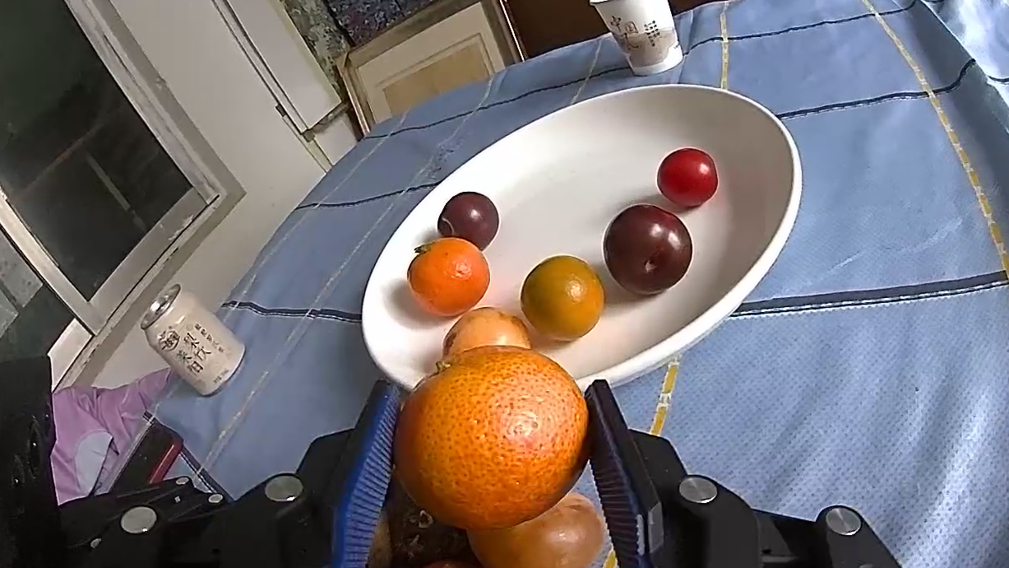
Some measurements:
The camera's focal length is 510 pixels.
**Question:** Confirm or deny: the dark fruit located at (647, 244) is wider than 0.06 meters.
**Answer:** No.

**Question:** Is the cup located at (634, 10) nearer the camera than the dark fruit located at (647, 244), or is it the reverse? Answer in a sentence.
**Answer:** Between the cup located at (634, 10) and the dark fruit located at (647, 244), the lens is nearest to the dark fruit.

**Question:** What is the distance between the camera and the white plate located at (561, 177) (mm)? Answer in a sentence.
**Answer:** From the lens, the white plate located at (561, 177) is about 357 millimeters away.

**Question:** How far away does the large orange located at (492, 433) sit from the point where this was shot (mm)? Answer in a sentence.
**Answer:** The large orange located at (492, 433) has a depth from the camera of 102 millimeters.

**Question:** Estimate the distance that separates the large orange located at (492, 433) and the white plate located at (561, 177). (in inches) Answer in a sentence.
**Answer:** The Euclidean distance from the large orange located at (492, 433) to the white plate located at (561, 177) measures 10.9 inches.

